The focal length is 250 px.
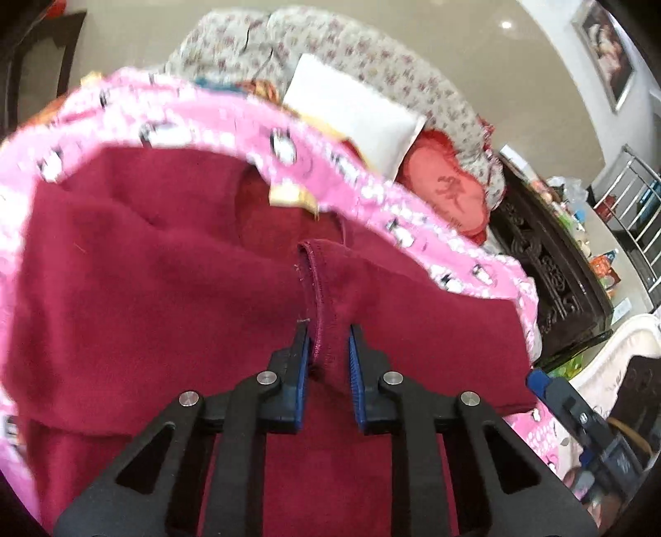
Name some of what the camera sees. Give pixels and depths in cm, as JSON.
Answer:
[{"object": "dark red fleece garment", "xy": [165, 289], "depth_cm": 11.5}, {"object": "pink penguin blanket", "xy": [231, 124], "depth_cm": 21.3}, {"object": "tan neck label", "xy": [289, 196], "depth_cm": 19.9}]

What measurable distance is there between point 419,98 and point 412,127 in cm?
13.4

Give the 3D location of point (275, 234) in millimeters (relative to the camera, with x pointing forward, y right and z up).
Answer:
(174, -36, 25)

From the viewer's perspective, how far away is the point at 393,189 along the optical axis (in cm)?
42.2

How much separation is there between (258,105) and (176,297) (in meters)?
0.32

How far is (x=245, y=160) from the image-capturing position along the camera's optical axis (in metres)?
0.18

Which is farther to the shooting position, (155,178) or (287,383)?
(155,178)

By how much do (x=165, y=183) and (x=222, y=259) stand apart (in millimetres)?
70

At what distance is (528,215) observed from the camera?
902 millimetres

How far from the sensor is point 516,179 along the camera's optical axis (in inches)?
37.62

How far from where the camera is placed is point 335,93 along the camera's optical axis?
55.5 centimetres

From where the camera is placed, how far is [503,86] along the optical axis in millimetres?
781

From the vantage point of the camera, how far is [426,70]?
0.60 meters

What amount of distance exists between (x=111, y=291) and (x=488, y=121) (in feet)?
4.82

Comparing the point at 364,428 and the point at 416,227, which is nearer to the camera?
the point at 364,428

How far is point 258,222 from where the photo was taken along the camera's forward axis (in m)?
0.17

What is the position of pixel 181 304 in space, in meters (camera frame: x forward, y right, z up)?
(0.117, -0.076, -0.018)

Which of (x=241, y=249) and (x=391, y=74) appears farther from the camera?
(x=391, y=74)
